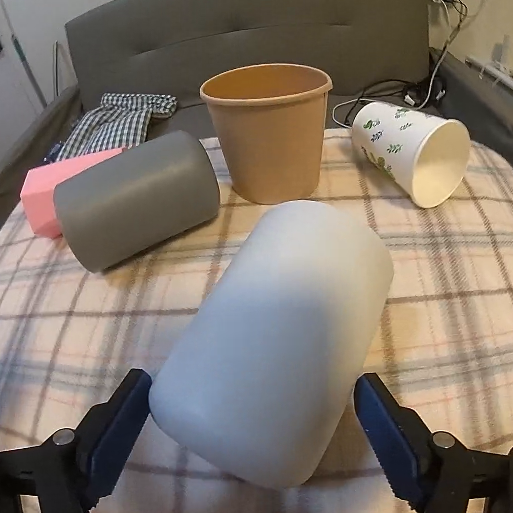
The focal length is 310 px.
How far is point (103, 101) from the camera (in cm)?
81.6
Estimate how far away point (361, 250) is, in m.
0.12
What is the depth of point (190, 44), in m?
0.71
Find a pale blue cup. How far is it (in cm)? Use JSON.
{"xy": [275, 340], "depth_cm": 9.6}
